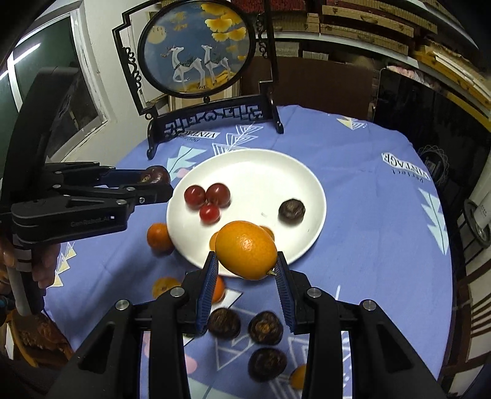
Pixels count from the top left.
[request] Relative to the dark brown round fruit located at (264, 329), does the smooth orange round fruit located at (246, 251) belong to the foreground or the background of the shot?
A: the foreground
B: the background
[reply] A
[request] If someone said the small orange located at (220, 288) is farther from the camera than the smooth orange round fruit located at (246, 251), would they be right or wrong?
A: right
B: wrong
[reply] A
